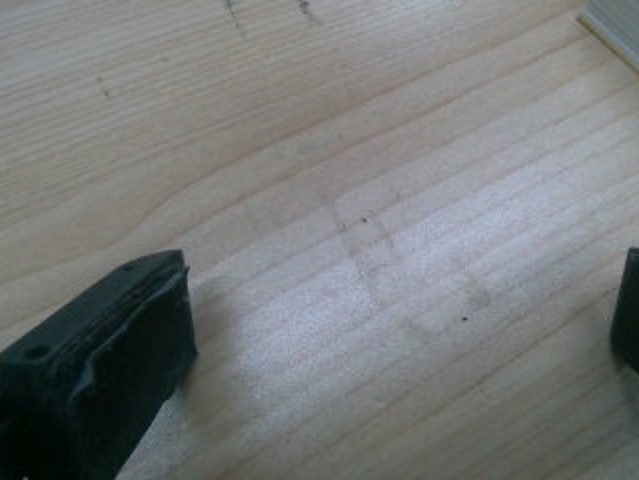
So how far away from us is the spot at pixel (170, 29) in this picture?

The depth is 13.4 centimeters.

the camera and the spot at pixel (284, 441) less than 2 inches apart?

no

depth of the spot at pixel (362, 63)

About 12.4 centimeters.

